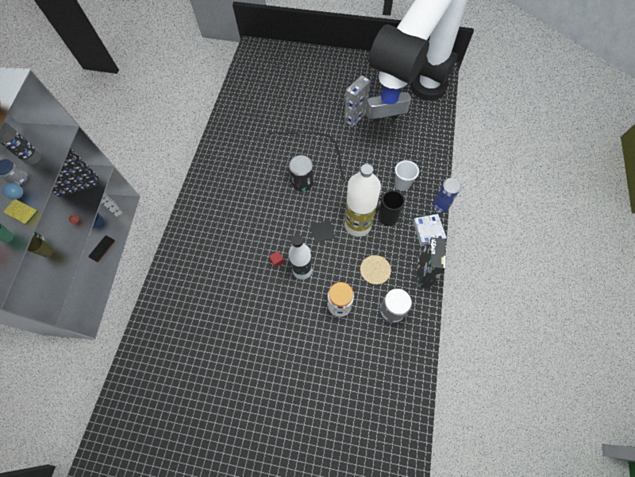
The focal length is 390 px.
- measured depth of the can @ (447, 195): 1.16 meters
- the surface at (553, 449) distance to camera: 1.74 meters
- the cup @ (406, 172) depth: 1.29 meters
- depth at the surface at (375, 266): 1.19 meters
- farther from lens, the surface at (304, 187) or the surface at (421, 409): the surface at (304, 187)
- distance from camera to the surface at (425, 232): 1.21 meters
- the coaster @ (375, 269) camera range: 1.18 meters
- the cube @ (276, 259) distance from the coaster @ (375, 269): 0.30 meters
